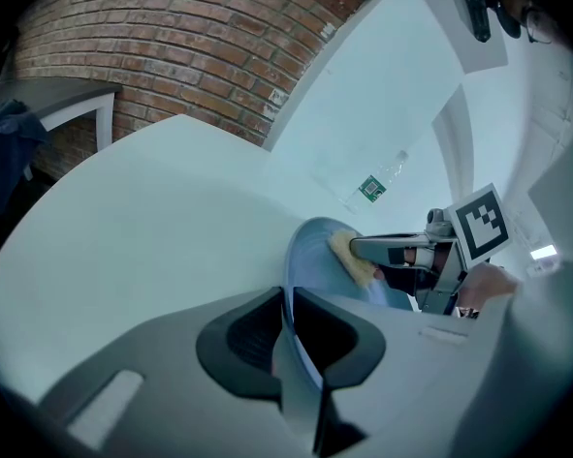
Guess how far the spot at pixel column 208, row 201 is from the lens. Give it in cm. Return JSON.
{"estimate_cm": 16.1}
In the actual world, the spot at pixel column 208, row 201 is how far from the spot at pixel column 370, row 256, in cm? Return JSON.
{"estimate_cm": 21.3}
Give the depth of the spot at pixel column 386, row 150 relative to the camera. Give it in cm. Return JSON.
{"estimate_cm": 39.8}
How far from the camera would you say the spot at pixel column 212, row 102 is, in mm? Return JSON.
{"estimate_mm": 377}
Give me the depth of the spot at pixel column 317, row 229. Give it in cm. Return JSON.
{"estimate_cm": 19.1}
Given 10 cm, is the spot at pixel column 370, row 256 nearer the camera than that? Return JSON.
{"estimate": false}
